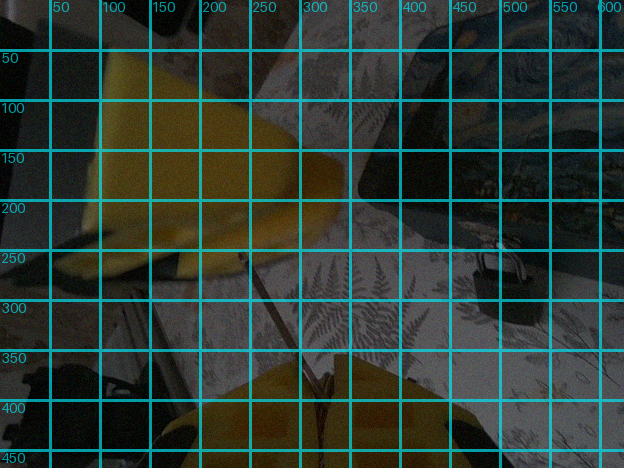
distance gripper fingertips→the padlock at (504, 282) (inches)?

I'd put it at 5.9 inches.

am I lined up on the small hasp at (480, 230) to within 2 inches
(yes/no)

no

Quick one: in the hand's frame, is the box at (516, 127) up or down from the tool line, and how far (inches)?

A correction of 1.6 inches up.

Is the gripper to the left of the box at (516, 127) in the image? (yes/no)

yes

